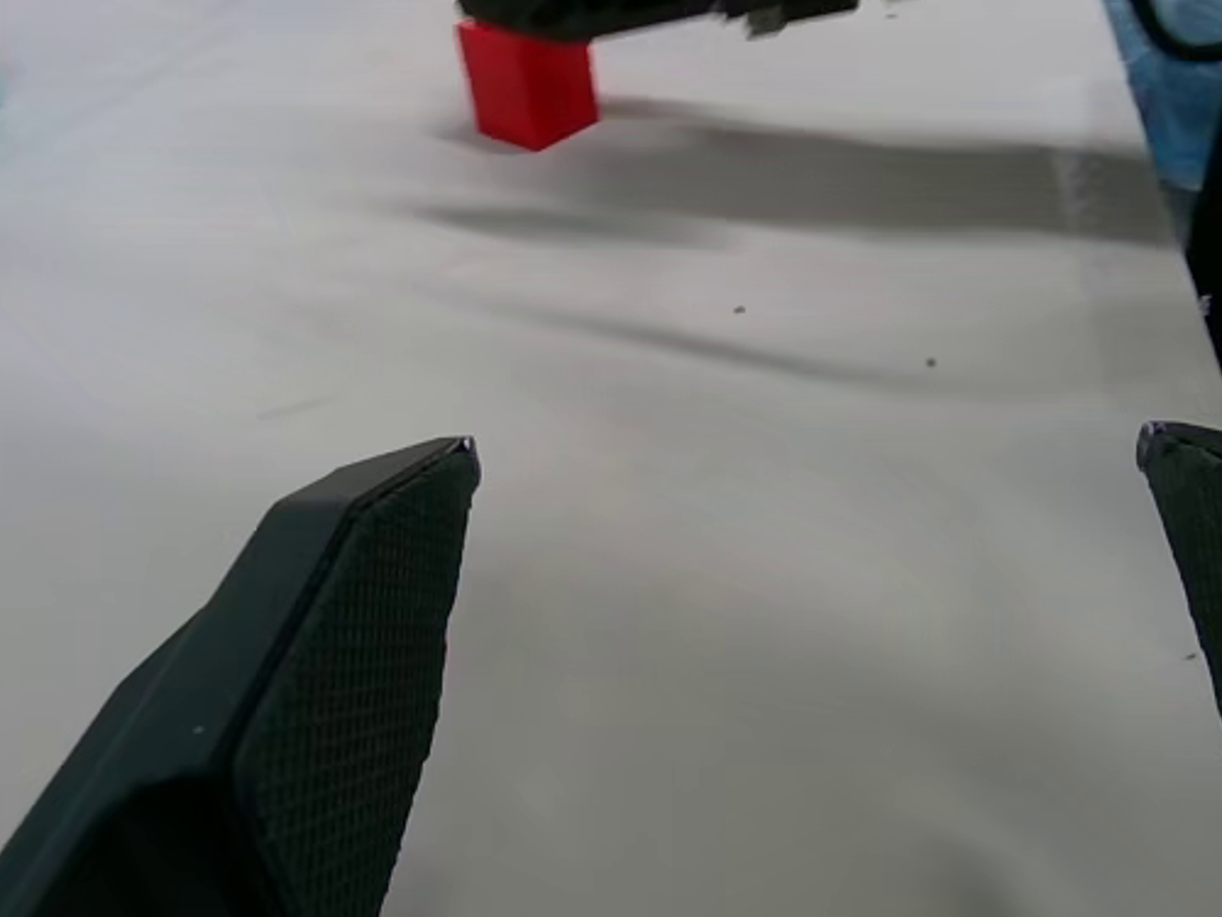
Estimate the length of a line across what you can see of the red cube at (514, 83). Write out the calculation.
Actual size ≈ 4.0 cm
Edge pixels: (469, 90), (593, 72)
Apparent size = √((593 - 469)² + (90 - 72)²) = 125 px
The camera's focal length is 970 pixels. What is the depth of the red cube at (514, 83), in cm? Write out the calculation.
Distance = focal length × actual size / apparent size = 970 × 4.0 / 125 = 31.0 cm
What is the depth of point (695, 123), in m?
0.32
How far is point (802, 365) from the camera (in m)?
0.21
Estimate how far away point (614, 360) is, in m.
0.21
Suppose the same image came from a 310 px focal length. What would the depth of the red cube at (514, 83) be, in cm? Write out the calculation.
Distance = focal length × actual size / apparent size = 310 × 4.0 / 125 = 9.9 cm
